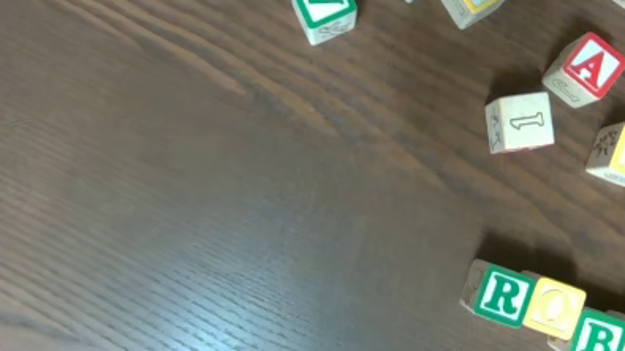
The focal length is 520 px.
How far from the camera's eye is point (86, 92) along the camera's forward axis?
33.0 centimetres

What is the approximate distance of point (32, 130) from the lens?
330 millimetres

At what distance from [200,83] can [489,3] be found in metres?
0.179

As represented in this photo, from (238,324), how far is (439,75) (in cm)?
20.1

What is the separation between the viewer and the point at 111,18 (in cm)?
33.2

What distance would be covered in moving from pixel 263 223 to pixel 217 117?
72mm

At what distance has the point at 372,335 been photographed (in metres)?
0.316

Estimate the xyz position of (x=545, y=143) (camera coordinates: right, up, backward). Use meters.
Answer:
(0.133, 0.018, -0.287)

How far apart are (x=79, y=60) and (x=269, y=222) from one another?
15.6 cm

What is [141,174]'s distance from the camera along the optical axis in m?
0.326

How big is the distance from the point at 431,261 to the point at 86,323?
0.718 feet

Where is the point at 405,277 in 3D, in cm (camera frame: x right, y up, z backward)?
(5.9, -6.4, -31.7)

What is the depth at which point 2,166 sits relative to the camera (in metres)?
0.330

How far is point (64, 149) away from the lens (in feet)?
1.079

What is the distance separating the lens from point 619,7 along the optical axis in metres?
0.320

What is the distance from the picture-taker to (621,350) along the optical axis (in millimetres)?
280

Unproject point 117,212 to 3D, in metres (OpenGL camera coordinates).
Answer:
(-0.121, -0.024, -0.326)

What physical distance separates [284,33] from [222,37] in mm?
39
